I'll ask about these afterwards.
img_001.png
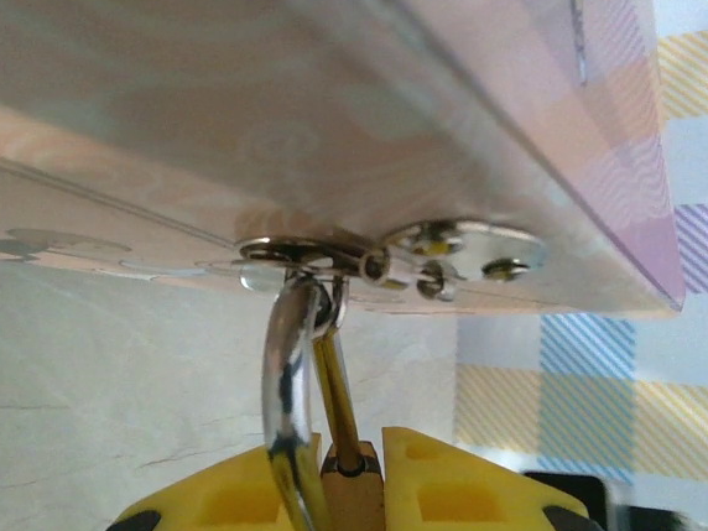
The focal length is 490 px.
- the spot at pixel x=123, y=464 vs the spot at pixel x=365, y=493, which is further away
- the spot at pixel x=123, y=464
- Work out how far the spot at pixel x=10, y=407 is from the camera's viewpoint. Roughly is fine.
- Depth: 111 millimetres.
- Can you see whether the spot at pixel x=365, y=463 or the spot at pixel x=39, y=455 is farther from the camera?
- The spot at pixel x=39, y=455 is the farther one.
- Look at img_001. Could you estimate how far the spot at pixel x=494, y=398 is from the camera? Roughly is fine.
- I'd estimate 536 millimetres.
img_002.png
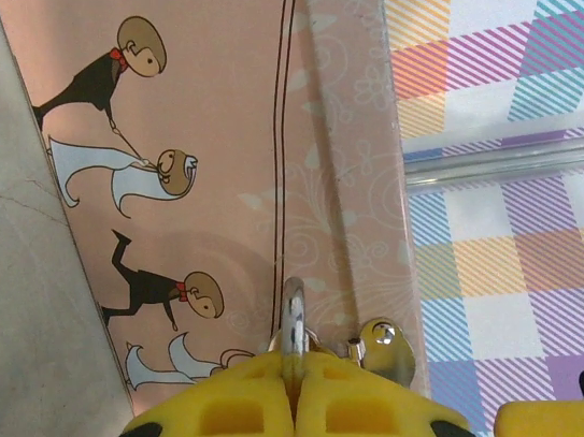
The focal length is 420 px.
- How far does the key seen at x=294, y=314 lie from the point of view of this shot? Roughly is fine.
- Around 86 millimetres.
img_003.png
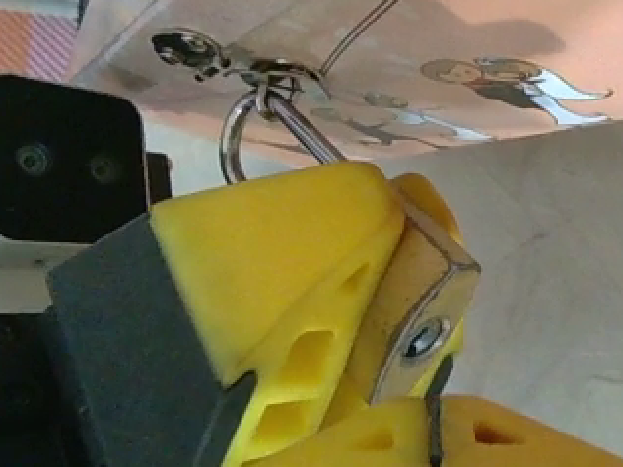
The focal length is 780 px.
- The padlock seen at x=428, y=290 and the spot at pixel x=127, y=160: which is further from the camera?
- The spot at pixel x=127, y=160 is the farther one.
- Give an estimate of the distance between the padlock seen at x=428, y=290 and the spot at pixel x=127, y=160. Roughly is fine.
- Estimated: 111 millimetres.
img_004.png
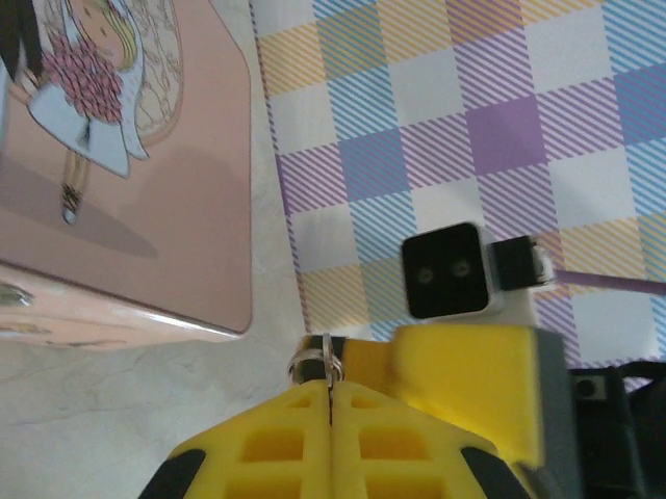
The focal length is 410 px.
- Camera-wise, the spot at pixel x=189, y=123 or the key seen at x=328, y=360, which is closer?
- Looks like the key seen at x=328, y=360.
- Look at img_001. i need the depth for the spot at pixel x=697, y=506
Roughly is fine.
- I'd say 451 millimetres.
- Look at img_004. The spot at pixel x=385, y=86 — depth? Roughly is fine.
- Looks like 563 millimetres.
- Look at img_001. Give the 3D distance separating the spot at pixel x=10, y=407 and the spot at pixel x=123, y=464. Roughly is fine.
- Estimated: 39 millimetres.
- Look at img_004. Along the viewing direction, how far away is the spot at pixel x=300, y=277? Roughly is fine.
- It's roughly 606 millimetres from the lens.
